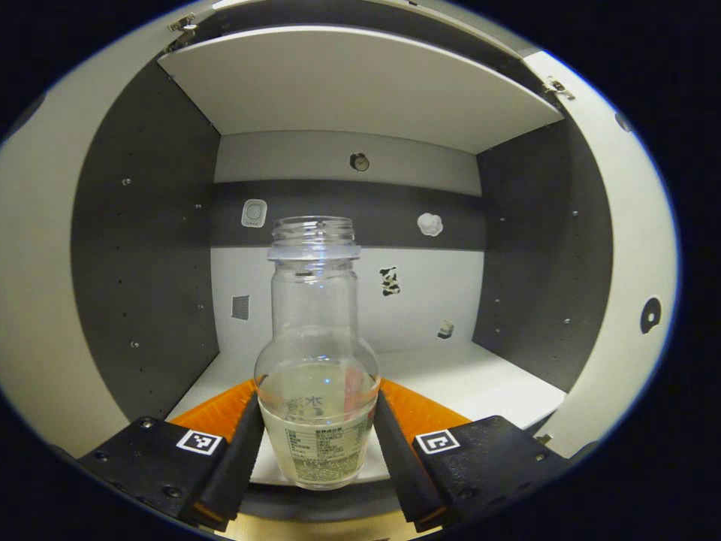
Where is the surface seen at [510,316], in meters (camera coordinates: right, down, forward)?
(0.255, 0.083, 0.339)

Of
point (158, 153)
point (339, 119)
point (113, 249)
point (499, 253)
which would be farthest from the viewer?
point (499, 253)

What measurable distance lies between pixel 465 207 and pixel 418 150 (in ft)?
0.467

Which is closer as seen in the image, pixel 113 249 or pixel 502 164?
pixel 113 249

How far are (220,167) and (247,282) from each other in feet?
0.725

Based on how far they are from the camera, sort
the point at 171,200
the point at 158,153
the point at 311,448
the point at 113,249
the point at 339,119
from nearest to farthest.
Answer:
1. the point at 311,448
2. the point at 113,249
3. the point at 158,153
4. the point at 171,200
5. the point at 339,119

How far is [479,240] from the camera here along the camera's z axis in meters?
0.411

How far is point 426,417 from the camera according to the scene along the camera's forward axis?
0.093 meters

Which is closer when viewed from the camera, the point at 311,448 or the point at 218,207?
the point at 311,448

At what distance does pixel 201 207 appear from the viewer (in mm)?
272

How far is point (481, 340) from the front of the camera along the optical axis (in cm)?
41.0

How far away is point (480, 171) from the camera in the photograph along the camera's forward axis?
400 millimetres

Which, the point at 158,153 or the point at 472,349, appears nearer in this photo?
the point at 158,153

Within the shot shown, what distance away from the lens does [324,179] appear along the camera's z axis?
346mm

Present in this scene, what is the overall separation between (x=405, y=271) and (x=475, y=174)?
0.883 ft

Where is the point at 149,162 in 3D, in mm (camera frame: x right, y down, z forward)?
(-187, -118, 135)

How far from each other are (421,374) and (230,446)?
1.025ft

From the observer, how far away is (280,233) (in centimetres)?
9.3

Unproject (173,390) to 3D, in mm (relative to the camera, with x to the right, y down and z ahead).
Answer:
(-197, 153, 172)

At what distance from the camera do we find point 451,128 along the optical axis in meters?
0.315

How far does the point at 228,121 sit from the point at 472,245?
475 millimetres

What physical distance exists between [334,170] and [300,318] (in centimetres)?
32.7

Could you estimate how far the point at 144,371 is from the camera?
12.9cm
